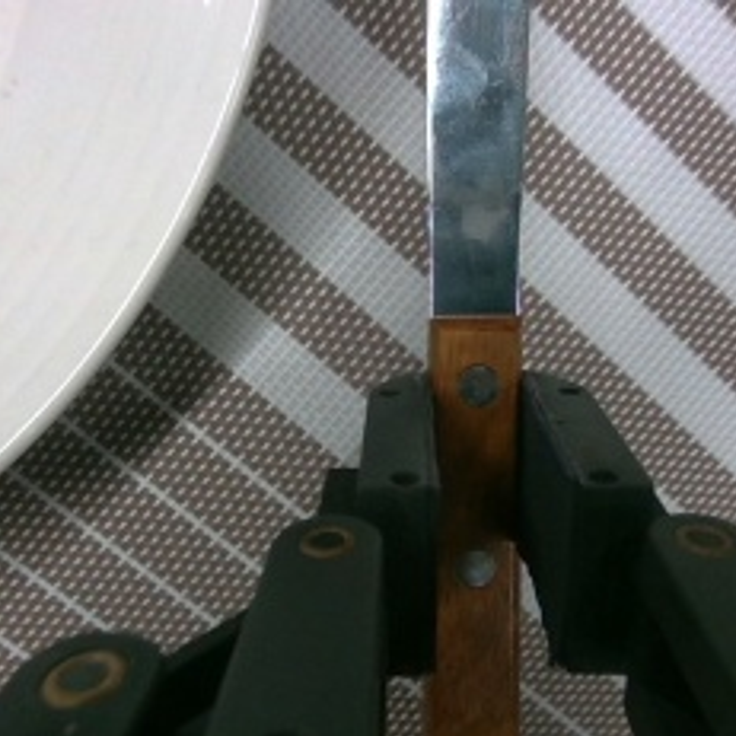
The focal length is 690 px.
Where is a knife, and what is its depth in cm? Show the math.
Location: (466, 606)
Edges: (433, 382), (519, 382)
Span in the image = 519 - 433 = 86 px
Actual span ~ 1.1 cm
Distance = focal length * actual span / span in the image = 690 * 1.1 / 86 = 8.8 cm
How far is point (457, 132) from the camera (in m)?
0.088
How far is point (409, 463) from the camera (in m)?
0.075
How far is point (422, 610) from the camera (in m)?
0.073
